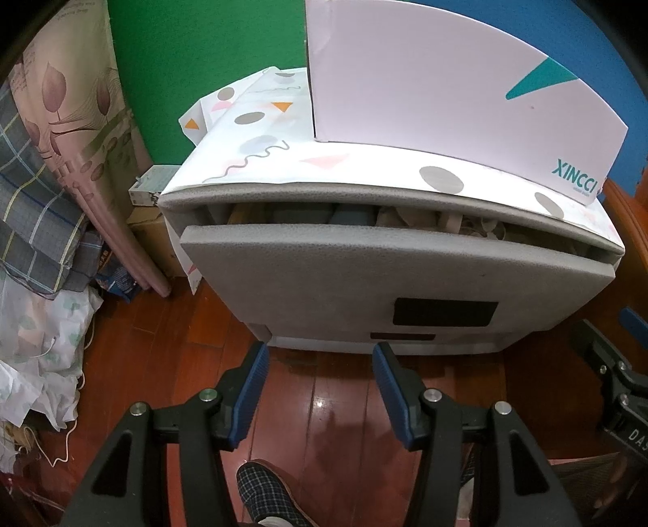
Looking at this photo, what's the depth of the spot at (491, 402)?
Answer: ~45.6 centimetres.
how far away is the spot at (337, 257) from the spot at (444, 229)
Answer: ~10.1 centimetres.
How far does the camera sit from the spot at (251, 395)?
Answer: ~8.4 centimetres.
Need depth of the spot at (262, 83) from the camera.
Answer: ~28.6 centimetres.
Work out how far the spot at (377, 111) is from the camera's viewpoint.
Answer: ~14.5 centimetres.
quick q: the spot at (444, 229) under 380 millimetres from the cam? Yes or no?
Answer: Yes.
